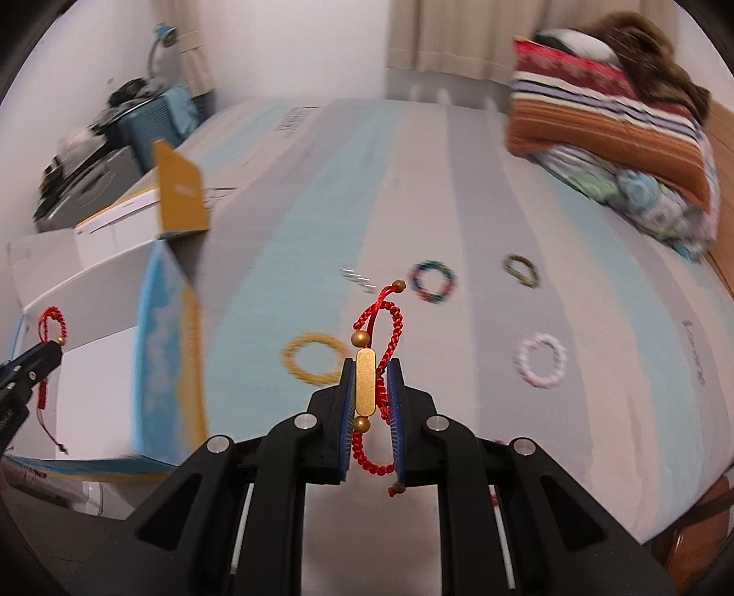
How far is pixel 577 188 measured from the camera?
0.61 meters

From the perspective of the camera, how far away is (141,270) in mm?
251

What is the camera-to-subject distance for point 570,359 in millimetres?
283

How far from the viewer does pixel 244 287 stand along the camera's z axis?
1.145 ft

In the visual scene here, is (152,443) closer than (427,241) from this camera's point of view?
Yes

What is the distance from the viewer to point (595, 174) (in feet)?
1.82

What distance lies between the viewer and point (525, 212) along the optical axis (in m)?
0.50

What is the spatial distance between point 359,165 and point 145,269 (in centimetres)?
49.7

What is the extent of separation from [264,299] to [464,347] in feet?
0.81

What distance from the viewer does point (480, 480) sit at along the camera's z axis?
0.167 ft

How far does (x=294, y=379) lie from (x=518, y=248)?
1.266 feet

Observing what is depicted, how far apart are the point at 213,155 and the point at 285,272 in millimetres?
640

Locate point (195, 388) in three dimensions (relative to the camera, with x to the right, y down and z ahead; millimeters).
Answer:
(-187, 94, 244)

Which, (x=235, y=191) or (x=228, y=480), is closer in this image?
(x=228, y=480)

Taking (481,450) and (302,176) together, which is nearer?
(481,450)

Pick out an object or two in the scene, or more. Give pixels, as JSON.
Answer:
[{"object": "pink ring", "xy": [542, 361]}]

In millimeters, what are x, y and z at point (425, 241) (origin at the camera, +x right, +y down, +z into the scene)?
(77, -87, 418)

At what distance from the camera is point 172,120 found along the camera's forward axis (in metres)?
0.76
